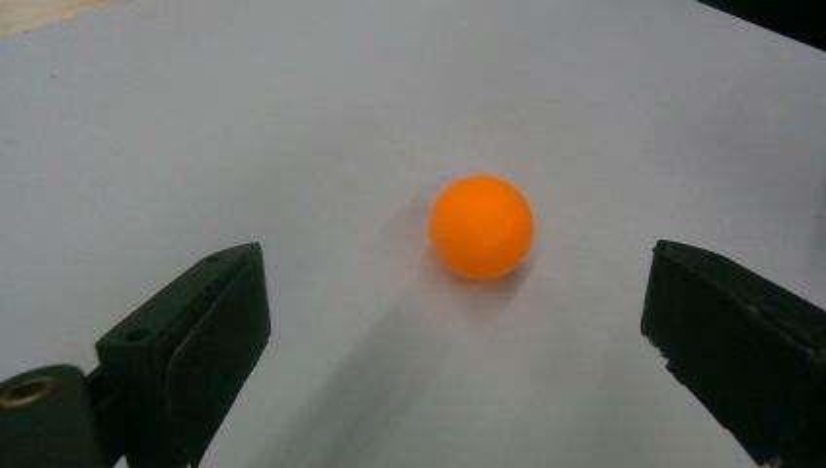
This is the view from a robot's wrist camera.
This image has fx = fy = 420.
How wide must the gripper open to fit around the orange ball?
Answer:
3.8 cm
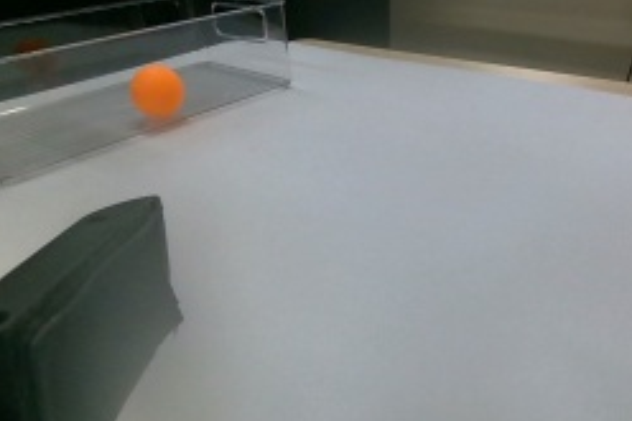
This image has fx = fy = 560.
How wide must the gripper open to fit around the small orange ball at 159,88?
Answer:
3.7 cm
